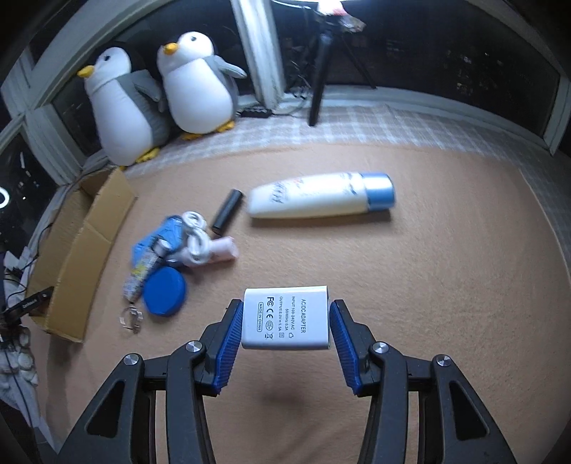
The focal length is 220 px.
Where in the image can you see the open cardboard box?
[82,246]

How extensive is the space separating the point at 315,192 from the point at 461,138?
0.33 meters

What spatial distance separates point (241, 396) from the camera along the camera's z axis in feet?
0.47

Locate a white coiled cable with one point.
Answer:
(194,232)

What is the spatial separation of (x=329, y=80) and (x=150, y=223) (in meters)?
0.42

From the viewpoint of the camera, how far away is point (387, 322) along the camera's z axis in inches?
6.11

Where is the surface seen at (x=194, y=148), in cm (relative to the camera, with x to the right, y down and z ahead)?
(-16.3, -17.6, 33.7)

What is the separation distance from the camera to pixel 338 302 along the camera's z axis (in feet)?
0.35

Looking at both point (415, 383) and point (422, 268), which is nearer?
point (415, 383)

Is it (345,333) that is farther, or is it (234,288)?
(234,288)

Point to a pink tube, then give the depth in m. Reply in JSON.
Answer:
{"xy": [221, 250], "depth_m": 0.190}

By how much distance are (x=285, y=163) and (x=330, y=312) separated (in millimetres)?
215

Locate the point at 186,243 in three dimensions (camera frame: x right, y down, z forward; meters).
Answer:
(-0.103, -0.005, 0.211)

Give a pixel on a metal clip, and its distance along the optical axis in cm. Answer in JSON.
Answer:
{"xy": [130, 317], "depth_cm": 18.9}

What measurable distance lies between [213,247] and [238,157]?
0.17 metres

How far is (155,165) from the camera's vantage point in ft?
1.11

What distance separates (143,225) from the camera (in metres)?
0.26

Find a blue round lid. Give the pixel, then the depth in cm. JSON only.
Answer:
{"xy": [164, 291], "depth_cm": 18.4}

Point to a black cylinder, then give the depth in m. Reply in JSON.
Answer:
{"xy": [226, 211], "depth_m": 0.221}

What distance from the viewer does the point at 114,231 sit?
0.25m

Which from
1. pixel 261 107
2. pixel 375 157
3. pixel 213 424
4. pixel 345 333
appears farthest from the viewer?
pixel 261 107

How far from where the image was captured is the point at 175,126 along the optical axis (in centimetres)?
38.2

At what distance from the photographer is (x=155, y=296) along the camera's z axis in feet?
0.60
